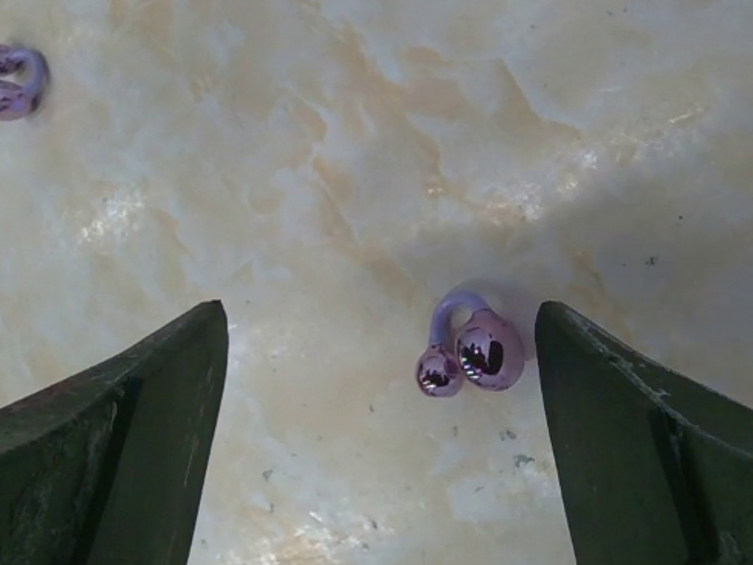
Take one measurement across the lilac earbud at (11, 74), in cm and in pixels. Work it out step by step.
Physical size ≈ 2.7 cm
Edge pixels: (10, 120), (13, 48)
Size in the image = √((13 - 10)² + (120 - 48)²) = 72 px
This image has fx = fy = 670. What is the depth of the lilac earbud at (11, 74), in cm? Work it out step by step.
Distance from the camera = focal length · physical size / size in the image = 670 · 2.7 / 72 = 25.1 cm
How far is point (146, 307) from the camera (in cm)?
23.2
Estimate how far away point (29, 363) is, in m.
0.272
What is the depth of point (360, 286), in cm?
18.6
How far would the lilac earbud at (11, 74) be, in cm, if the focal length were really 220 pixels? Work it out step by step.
Distance from the camera = focal length · physical size / size in the image = 220 · 2.7 / 72 = 8.2 cm
